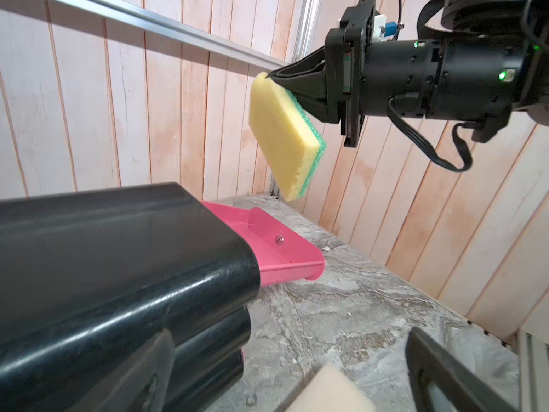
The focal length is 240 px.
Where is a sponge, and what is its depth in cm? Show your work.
Position in the image: (291, 142)
Edge pixels: (260, 73), (309, 183)
Size in the image = sqrt((309 - 260)^2 + (183 - 73)^2) = 120 px
Physical size: about 11.7 cm
Depth = focal length * physical size / size in the image = 240 * 11.7 / 120 = 23.4 cm
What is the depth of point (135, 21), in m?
0.42
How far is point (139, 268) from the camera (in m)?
0.17
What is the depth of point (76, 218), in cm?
19.7
